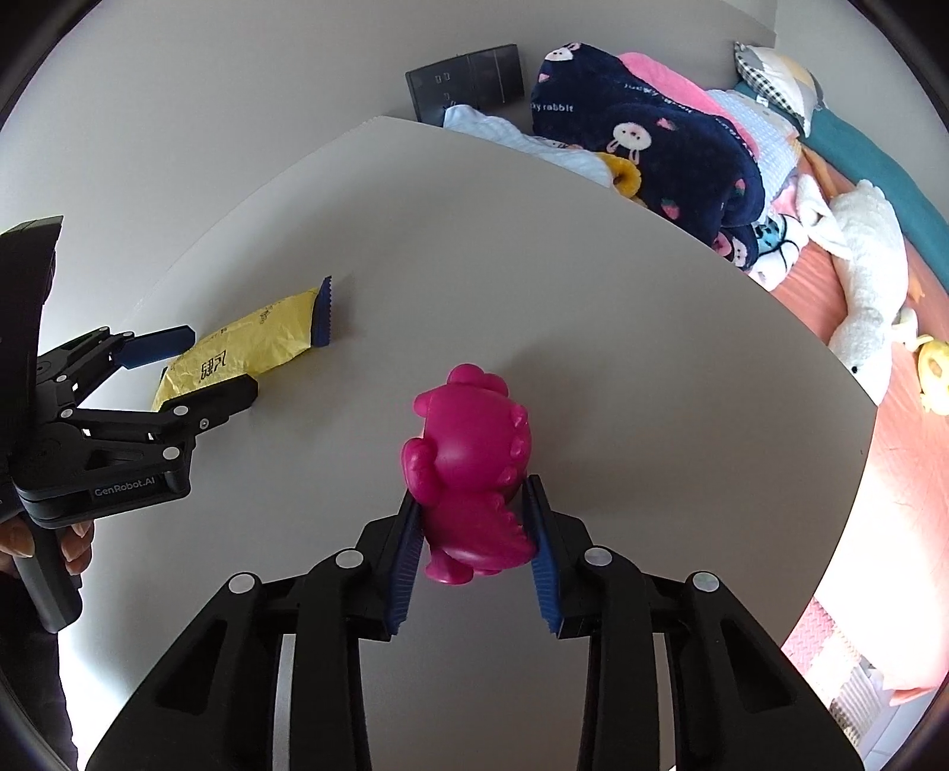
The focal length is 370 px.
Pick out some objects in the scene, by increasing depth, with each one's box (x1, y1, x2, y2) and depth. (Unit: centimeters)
- navy blue rabbit blanket: [531, 43, 765, 270]; 25.0 cm
- yellow plush toy: [596, 152, 641, 200]; 27.5 cm

